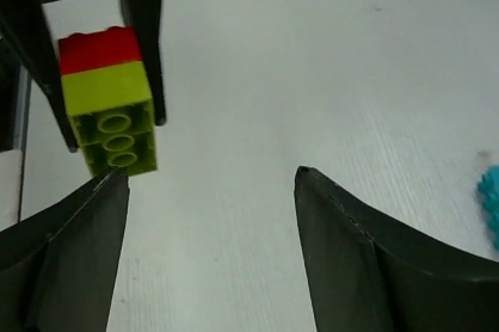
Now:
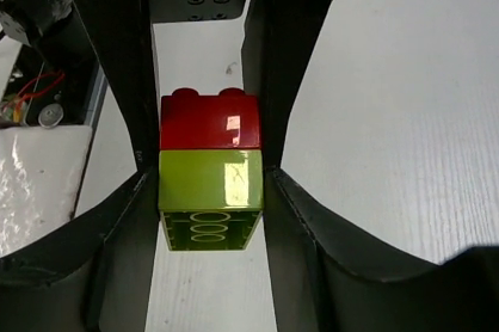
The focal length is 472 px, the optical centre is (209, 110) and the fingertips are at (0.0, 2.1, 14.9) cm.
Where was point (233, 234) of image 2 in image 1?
[142, 150]
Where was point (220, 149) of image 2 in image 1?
[109, 66]
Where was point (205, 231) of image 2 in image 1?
[117, 147]
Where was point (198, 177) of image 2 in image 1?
[95, 88]
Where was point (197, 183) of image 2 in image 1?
[95, 92]
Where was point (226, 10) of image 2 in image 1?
out of view
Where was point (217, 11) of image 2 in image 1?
out of view
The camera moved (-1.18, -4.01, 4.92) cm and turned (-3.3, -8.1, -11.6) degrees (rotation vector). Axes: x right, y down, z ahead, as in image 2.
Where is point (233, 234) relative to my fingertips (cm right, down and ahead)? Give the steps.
Same point in image 1: (142, 150)
Lens distortion: small
Corrected for the turn = (142, 150) rotated by (3.3, 8.1, 11.6) degrees = (205, 115)
Parallax in y = 115 - 234 = -119 px
Pixels from centre = 115 - 110 = 5 px
Depth = (focal length · move down - pixels from centre · move ahead) / parallax = (472 · (-4.01) - 5 · 4.92) / (-119) = (-1892.72 - 24.6) / (-119) = -1917.32 / (-119) = 16.1 cm
Right of the camera = (x - centre x) · depth / focal length = (233 - 209) · 16.1 / 472 = 0.8 cm
Down from the camera = (y - centre y) · depth / focal length = (234 - 110) · 16.1 / 472 = 4.2 cm
Offset = (right, down, depth) - fingertips = (0.8, 4.2, 16.1) - (0.0, 2.1, 14.9) = (0.8, 2.1, 1.2) cm
Would closing now pinch that exact spot? no
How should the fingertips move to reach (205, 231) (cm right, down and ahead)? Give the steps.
Same point in image 1: (117, 147)
Lens distortion: small
Corrected for the turn = (117, 147) rotated by (3.3, 8.1, 11.6) degrees = (182, 107)
Parallax in y = 107 - 231 = -124 px
Pixels from centre = 107 - 110 = -3 px
Depth = (focal length · move down - pixels from centre · move ahead) / parallax = (472 · (-4.01) - (-3) · 4.92) / (-124) = (-1892.72 - (-14.76)) / (-124) = -1877.96 / (-124) = 15.1 cm
Right of the camera = (x - centre x) · depth / focal length = (205 - 209) · 15.1 / 472 = -0.1 cm
Down from the camera = (y - centre y) · depth / focal length = (231 - 110) · 15.1 / 472 = 3.9 cm
Offset = (right, down, depth) - fingertips = (-0.1, 3.9, 15.1) - (0.0, 2.1, 14.9) = (-0.1, 1.8, 0.2) cm
Would closing now pinch that exact spot? maybe
